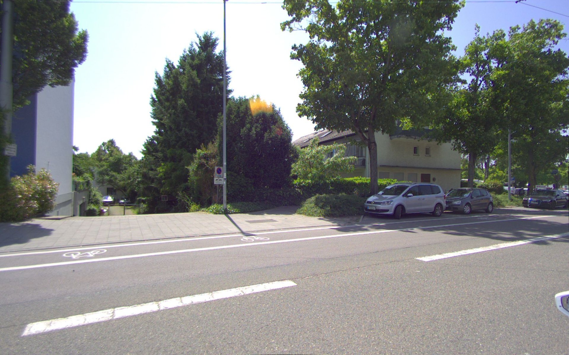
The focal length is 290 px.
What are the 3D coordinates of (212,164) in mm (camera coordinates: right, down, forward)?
(-4539, -906, 17828)

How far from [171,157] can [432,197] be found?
2609cm

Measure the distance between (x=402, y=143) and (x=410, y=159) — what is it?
6.17ft

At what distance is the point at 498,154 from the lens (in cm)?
3008

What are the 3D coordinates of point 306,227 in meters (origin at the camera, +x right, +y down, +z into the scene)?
(0.70, 1.62, 10.31)

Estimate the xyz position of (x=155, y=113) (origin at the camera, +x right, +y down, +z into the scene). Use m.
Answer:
(-15.46, -7.48, 34.40)

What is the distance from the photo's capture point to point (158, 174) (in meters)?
29.0

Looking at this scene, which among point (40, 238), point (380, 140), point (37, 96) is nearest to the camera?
point (40, 238)

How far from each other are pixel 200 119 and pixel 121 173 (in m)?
31.7

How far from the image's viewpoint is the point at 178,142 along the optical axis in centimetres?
2665

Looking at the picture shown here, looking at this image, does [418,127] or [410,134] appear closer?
[418,127]

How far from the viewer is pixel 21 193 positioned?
411 inches

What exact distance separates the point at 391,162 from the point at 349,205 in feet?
52.6

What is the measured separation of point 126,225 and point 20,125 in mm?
8149

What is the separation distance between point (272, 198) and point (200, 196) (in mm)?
6971

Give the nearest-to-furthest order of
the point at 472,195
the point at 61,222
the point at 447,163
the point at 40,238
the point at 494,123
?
the point at 40,238 → the point at 61,222 → the point at 472,195 → the point at 494,123 → the point at 447,163

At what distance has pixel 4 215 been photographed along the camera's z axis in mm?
10085

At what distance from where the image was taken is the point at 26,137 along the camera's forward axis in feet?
43.4

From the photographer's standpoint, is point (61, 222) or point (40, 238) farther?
point (61, 222)

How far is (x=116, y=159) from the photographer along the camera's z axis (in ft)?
190

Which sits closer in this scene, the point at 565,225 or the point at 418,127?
the point at 565,225

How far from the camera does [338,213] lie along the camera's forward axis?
47.0ft

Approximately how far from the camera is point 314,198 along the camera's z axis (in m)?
15.1
